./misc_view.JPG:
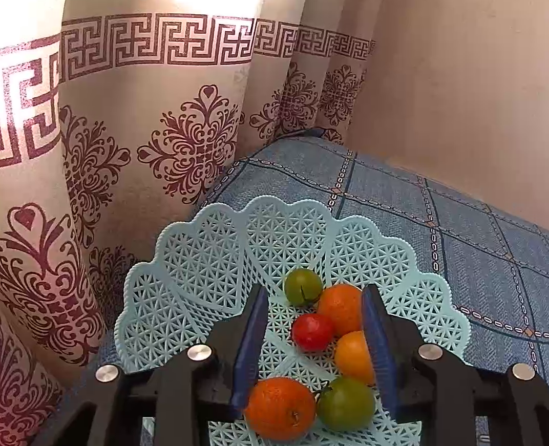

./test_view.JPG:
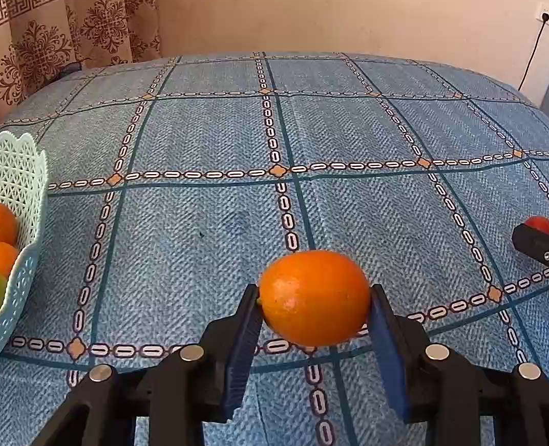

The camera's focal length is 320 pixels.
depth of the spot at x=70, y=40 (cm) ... 41.1
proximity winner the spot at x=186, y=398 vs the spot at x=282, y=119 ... spot at x=186, y=398
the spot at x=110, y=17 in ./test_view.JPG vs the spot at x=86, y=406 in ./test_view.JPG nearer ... spot at x=86, y=406 in ./test_view.JPG
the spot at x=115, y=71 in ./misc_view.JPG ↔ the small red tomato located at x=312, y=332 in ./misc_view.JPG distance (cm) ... 26.8
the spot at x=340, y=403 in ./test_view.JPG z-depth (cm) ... 12.9
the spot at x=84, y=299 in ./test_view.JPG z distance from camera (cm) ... 15.6
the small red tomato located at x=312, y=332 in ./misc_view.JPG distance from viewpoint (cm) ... 19.4
